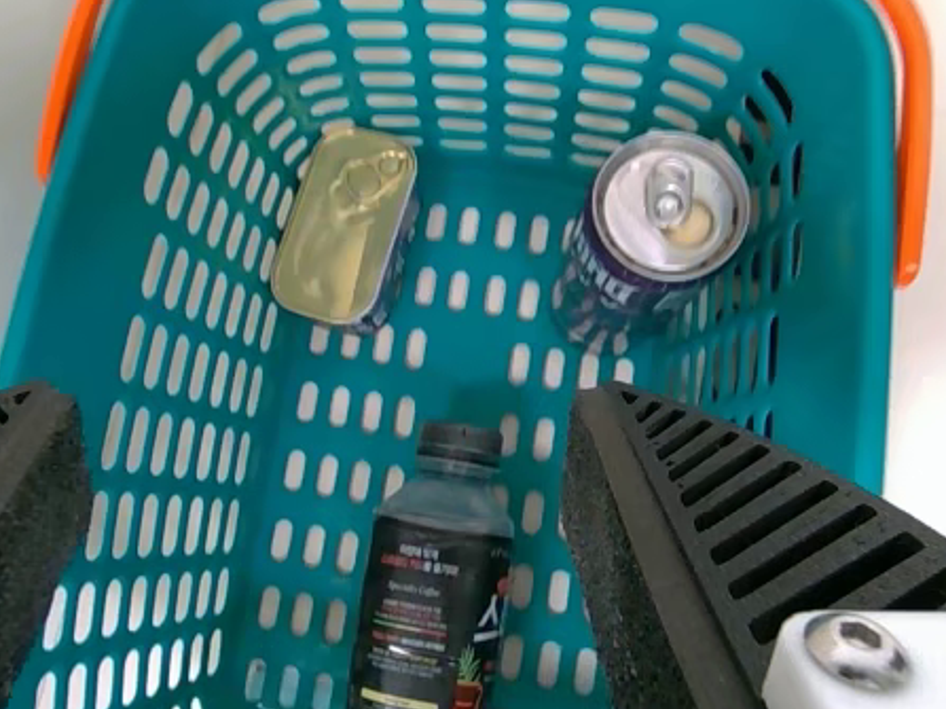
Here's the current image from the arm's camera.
Input: Which of the gold-lidded tin near 354,214 and the bottle near 434,585 is the camera farther from? Tell me briefly.
Output: I'd go with the gold-lidded tin.
Input: How wide is the gold-lidded tin near 354,214 from the gripper's point of view in cm? Tell me briefly.
Output: I'd estimate 6.1 cm.
Input: Check the length of the gold-lidded tin near 354,214. (in cm) Tell me briefly.
Output: Roughly 10.1 cm.
